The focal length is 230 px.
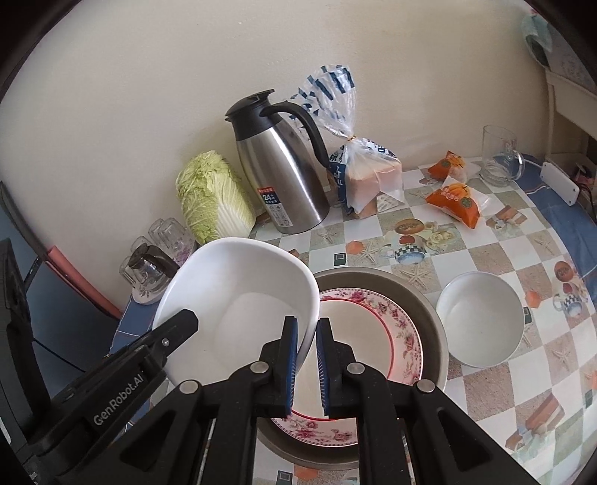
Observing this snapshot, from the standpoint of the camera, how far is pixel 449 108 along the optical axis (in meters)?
0.341

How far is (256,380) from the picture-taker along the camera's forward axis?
0.071m

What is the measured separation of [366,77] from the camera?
330mm

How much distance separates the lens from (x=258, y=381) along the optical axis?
71 millimetres

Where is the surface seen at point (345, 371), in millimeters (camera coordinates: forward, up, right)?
(76, -39, 16)

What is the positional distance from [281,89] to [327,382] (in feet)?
1.595

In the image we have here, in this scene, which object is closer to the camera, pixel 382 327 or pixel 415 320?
pixel 415 320

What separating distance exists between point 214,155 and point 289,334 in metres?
0.400

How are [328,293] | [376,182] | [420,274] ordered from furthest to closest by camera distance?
[376,182]
[420,274]
[328,293]

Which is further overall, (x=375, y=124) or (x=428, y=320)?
(x=375, y=124)

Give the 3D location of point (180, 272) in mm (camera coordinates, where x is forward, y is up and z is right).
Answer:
(149, -7, -88)

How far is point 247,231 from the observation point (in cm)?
47.4

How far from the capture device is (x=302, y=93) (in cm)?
30.1

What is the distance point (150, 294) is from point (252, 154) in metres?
0.462

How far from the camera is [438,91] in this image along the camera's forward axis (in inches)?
12.59

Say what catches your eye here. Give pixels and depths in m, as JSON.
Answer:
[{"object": "metal basin", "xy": [428, 310], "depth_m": 0.206}, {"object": "small bowl", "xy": [481, 320], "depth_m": 0.209}, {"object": "floral plate", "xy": [372, 317], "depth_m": 0.249}, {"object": "white bowl", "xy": [239, 298], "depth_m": 0.177}]

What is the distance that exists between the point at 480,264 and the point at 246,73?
1.769ft

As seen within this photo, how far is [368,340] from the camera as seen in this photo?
24.0cm
